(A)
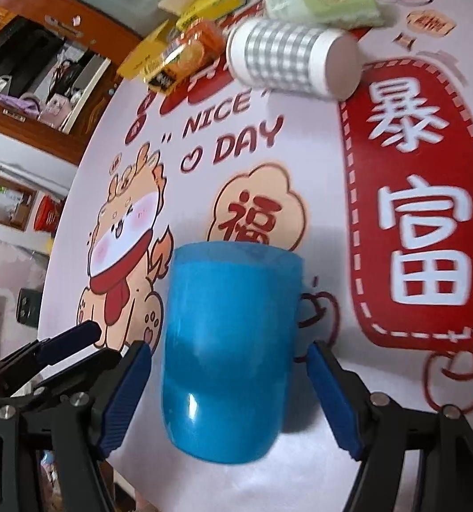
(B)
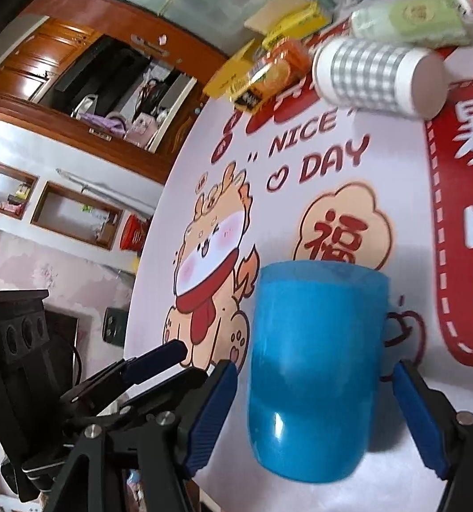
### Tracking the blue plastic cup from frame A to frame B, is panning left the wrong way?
Yes

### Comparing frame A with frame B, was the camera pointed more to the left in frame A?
No

